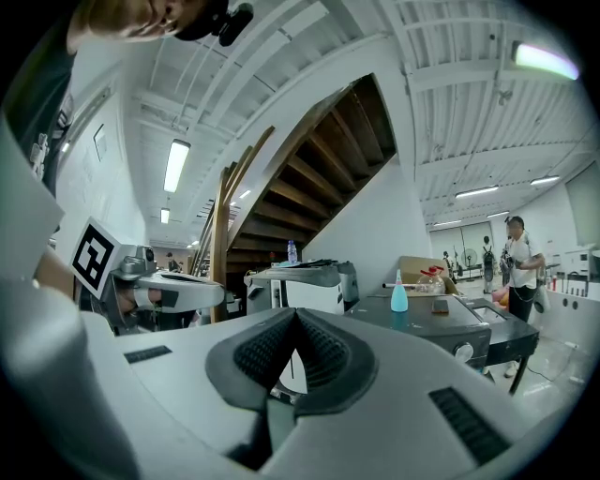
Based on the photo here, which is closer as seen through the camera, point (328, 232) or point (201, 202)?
point (328, 232)

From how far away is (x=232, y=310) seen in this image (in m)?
1.700

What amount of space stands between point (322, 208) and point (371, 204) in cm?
69.5

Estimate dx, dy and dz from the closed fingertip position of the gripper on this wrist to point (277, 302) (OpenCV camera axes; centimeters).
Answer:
(-13.5, 35.6, 75.9)

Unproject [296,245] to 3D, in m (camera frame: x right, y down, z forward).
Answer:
(-0.040, 0.106, 2.365)

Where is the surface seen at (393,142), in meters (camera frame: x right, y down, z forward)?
(1.258, -1.295, 1.479)

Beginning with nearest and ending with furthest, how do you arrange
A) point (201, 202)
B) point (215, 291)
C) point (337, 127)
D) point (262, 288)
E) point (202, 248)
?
point (215, 291) < point (262, 288) < point (337, 127) < point (202, 248) < point (201, 202)

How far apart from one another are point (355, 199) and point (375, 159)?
0.621 meters

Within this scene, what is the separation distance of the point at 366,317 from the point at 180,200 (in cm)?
378.7

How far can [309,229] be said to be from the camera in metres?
2.153

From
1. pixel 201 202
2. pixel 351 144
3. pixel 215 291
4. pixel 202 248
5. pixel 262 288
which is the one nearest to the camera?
pixel 215 291

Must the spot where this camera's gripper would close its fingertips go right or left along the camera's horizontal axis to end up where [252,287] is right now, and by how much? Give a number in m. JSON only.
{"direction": "left", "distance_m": 0.333}

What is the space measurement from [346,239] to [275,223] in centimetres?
103.1

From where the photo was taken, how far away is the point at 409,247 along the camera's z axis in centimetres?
155.4

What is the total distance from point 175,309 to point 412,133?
210.5 cm

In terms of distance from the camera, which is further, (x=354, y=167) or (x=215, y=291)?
(x=354, y=167)

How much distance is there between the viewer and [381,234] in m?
1.746

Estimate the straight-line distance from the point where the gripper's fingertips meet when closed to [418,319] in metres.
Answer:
0.660

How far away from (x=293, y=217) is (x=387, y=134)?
1620 mm

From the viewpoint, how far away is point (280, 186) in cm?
135.6

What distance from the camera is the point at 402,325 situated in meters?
0.423

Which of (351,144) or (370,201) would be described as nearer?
(351,144)

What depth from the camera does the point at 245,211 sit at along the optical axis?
4.501 feet

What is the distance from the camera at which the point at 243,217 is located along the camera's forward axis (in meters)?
1.384

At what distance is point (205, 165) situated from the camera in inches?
71.39

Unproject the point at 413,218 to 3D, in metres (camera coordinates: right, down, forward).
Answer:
(1.495, -0.260, 1.552)

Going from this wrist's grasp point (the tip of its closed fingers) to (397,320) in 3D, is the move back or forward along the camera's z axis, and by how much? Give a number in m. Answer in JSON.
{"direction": "forward", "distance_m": 0.372}
